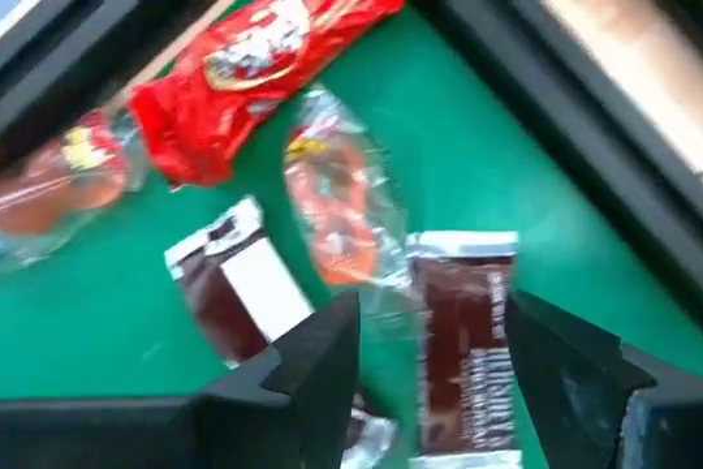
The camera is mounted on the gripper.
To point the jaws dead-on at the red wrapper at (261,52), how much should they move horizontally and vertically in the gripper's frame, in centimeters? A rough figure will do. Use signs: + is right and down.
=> [-5, -6]
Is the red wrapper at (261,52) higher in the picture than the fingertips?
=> yes
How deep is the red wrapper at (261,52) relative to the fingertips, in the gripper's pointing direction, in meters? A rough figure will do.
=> 0.03
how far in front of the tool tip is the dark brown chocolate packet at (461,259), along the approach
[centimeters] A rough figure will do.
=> 2
